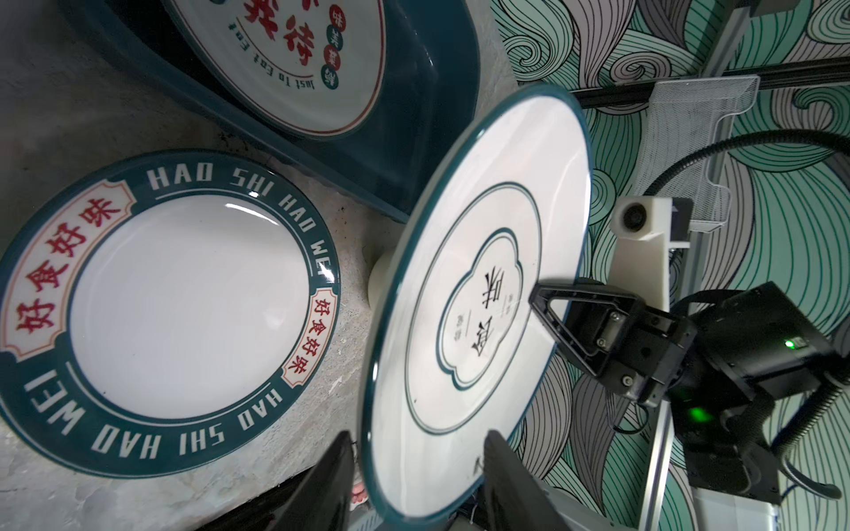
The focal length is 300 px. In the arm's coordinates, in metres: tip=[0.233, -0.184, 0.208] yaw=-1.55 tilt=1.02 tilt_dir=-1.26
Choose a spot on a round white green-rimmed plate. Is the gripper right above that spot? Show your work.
Round white green-rimmed plate: pixel (169, 275)
Going straight down, the gripper lands at: (380, 428)
Offset right in the picture: about 0.004 m
Offset up in the picture: about 0.029 m
Picture right, in the arm's axes = (cos(yaw), sin(yaw)) = (cos(-1.55), sin(-1.55)) = (0.021, -1.000)
Picture up, in the arm's axes = (-sin(yaw), cos(yaw)) = (1.000, 0.021)
Move = offset right * picture right + offset up * picture up = 0.004 * (0.021, -1.000) + 0.029 * (1.000, 0.021) = (0.029, -0.003) m
New position = tip + move = (0.233, -0.184) + (0.029, -0.003) = (0.262, -0.187) m
Length of the move = sqrt(0.029^2 + (-0.003)^2) = 0.029 m
Lined up (within 0.02 m)? 0.029 >= 0.02, so no
